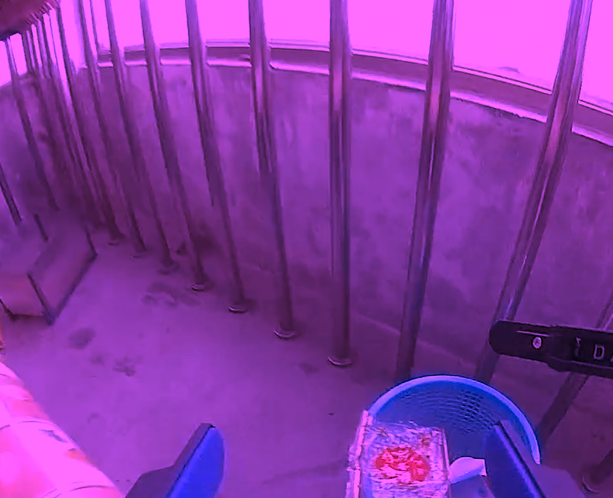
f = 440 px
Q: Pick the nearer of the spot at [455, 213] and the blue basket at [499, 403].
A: the blue basket at [499, 403]
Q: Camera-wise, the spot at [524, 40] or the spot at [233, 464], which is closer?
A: the spot at [524, 40]
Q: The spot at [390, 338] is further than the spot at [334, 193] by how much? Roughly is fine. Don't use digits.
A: twenty-six centimetres
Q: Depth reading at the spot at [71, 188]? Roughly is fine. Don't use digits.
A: one hundred forty-five centimetres
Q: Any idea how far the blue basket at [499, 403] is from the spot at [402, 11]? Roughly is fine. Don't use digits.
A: sixty centimetres
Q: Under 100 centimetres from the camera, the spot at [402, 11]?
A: yes
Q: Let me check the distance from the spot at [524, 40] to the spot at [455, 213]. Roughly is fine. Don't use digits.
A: thirty-three centimetres
